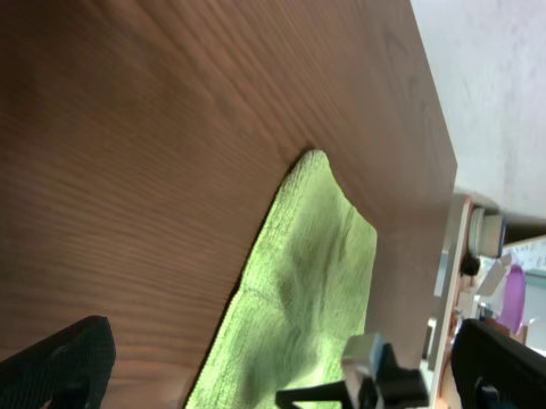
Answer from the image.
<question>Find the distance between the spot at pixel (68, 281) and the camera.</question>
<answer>Looks like 7.2 inches.</answer>
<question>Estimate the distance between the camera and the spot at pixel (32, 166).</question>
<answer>Its depth is about 6.4 inches.</answer>
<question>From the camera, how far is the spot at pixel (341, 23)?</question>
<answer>15.0 inches, roughly.</answer>
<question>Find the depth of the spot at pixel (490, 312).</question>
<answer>Roughly 65.6 inches.</answer>
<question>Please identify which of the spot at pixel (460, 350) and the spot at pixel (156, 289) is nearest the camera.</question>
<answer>The spot at pixel (460, 350) is the nearer one.</answer>
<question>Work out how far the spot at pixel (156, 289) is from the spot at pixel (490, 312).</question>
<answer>Approximately 72.8 inches.</answer>
